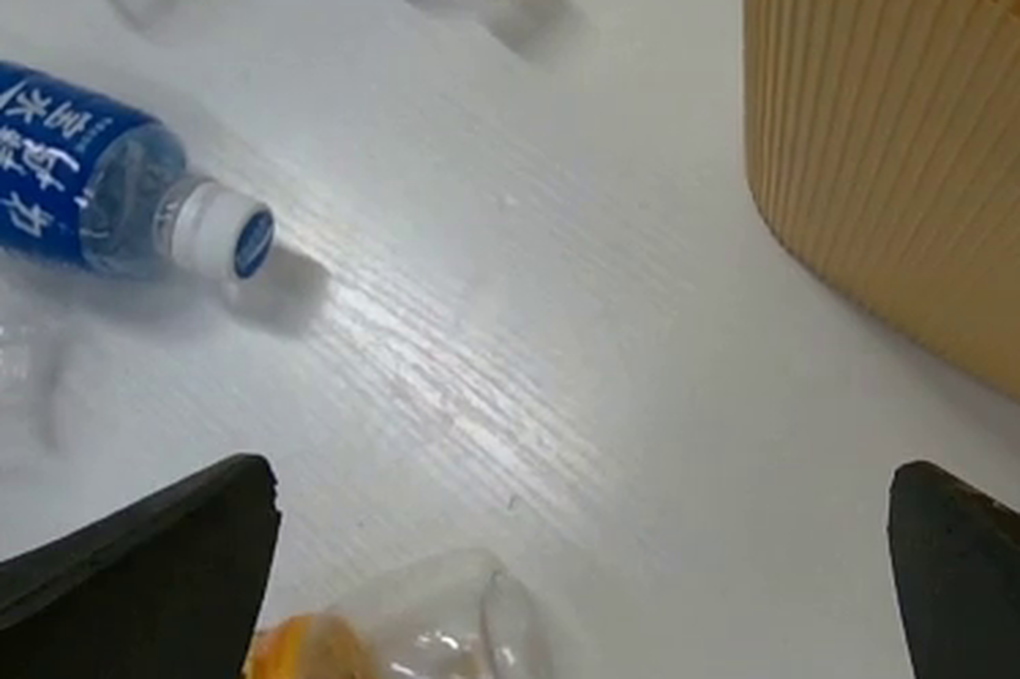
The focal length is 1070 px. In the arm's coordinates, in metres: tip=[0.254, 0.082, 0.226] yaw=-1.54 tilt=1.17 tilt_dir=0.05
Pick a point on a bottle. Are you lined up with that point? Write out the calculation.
Bottle: pixel (4, 151)
Where the gripper would land, going straight down: (629, 592)
Error right in the image ≈ -0.197 m
Error up in the image ≈ 0.130 m
Image right, in the arm's axes = (cos(yaw), sin(yaw)) = (cos(-1.54), sin(-1.54)) = (0.031, -1.000)
Image up, in the arm's axes = (-sin(yaw), cos(yaw)) = (1.000, 0.031)
Move = error right × image right + error up × image up = -0.197 × (0.031, -1.000) + 0.130 × (1.000, 0.031) = (0.124, 0.201) m
Target = tip + move = (0.254, 0.082) + (0.124, 0.201) = (0.378, 0.283) m
Distance to move = √(0.124² + 0.201²) = 0.236 m
Lined up (within 0.02 m)? 0.236 ≥ 0.02, so no
